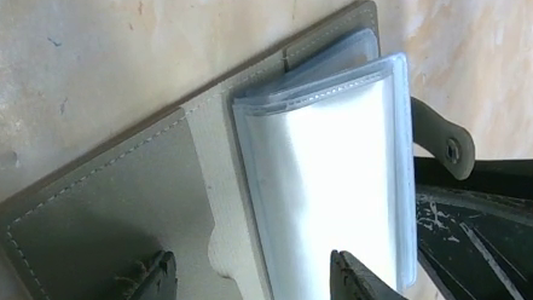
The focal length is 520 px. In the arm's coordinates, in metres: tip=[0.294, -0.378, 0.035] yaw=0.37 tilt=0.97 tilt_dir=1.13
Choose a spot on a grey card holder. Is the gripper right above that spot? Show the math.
Grey card holder: pixel (150, 197)
Where the gripper would land: (195, 244)
Gap right in the picture ≈ -0.018 m
Gap up in the picture ≈ 0.019 m
Picture right, in the arm's axes = (cos(yaw), sin(yaw)) = (cos(0.37), sin(0.37)) = (0.932, 0.362)
Picture up, in the arm's axes = (-sin(yaw), cos(yaw)) = (-0.362, 0.932)
Move = gap right × picture right + gap up × picture up = -0.018 × (0.932, 0.362) + 0.019 × (-0.362, 0.932) = (-0.024, 0.011) m
Goal = tip + move = (0.294, -0.378) + (-0.024, 0.011) = (0.270, -0.367) m
Distance to move = √((-0.024)² + 0.011²) = 0.026 m
Lined up (within 0.02 m)? 0.026 ≥ 0.02, so no
